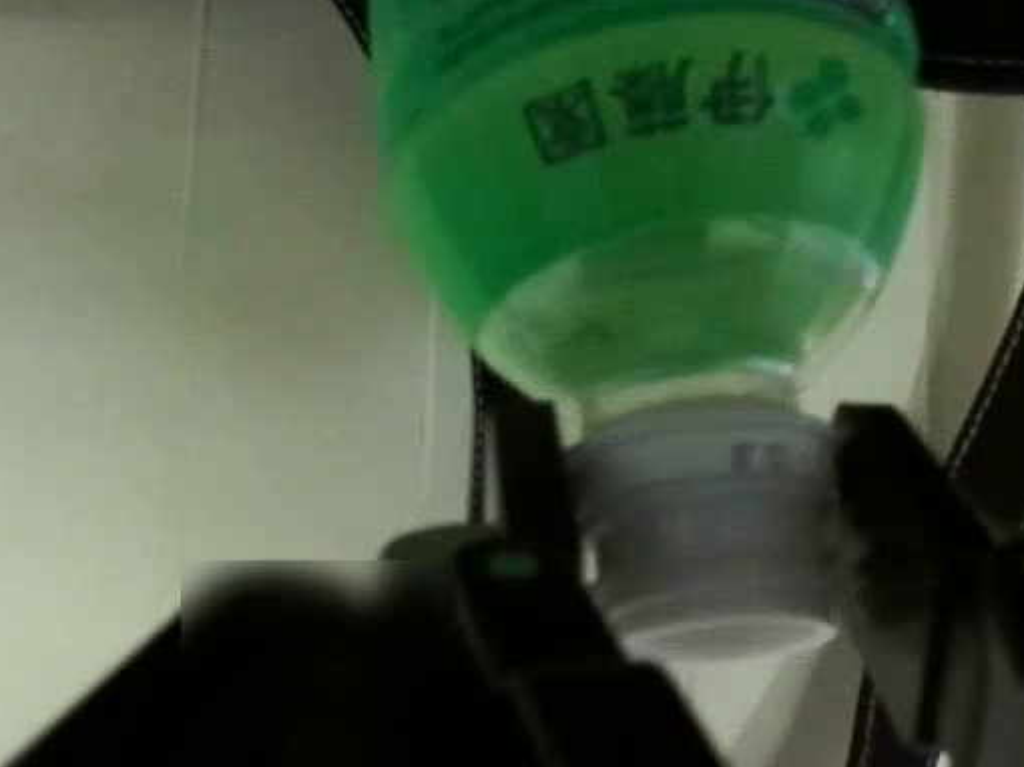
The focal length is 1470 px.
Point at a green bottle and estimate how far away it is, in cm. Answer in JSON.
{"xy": [629, 13], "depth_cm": 15.2}
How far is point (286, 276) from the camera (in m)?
0.47
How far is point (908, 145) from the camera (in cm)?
16.6
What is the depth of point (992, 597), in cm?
12.3
